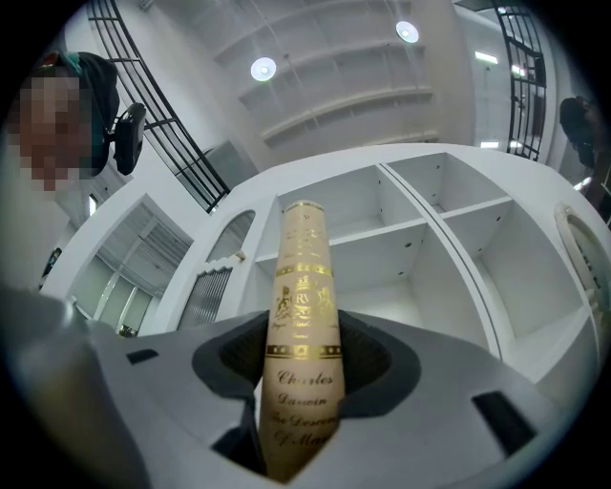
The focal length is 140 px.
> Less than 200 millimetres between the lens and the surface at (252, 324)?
yes
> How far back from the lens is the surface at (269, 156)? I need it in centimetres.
about 360.9 centimetres
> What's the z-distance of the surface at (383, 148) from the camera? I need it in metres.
about 1.176 metres
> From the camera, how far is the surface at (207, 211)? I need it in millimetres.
about 1917 millimetres
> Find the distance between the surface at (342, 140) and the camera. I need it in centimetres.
about 346.8 centimetres
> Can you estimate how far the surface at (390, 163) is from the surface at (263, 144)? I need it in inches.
about 164.8 inches
